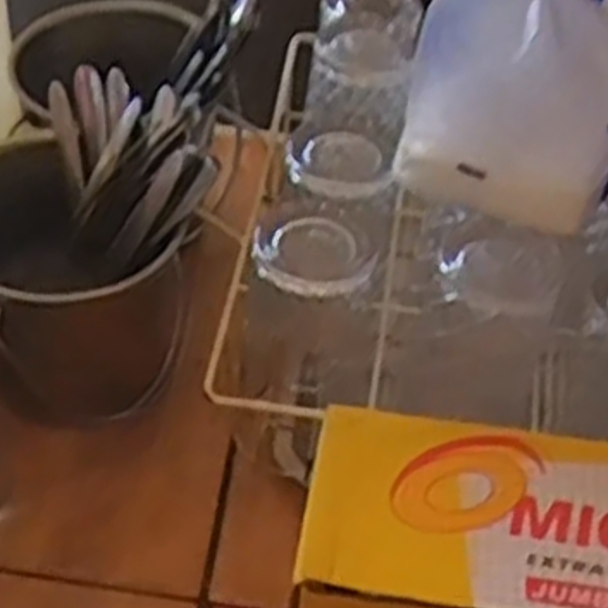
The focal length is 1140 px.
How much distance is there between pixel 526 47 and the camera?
0.522 m

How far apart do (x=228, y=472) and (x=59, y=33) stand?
28.5cm

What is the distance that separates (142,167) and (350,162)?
0.117 metres

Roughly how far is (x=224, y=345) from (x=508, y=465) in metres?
0.168

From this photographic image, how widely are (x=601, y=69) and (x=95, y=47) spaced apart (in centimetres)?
31.5

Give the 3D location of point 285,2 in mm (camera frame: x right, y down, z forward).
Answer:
(-24, -363, 1407)

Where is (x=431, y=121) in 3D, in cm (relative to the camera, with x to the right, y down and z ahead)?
(6.1, -8.7, 55.9)

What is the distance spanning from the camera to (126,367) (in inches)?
24.41

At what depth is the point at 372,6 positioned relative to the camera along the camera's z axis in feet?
2.376

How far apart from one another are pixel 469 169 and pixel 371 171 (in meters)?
0.072

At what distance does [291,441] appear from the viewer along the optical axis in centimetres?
63.9

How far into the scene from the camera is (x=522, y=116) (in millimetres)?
533

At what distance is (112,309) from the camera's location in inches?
23.41

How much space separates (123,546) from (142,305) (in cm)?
13.3

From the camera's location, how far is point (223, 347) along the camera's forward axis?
0.617 m

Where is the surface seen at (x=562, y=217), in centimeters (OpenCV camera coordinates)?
(12.3, -4.1, 55.7)

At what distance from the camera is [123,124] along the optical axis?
0.647 m

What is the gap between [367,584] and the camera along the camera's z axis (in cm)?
48.8
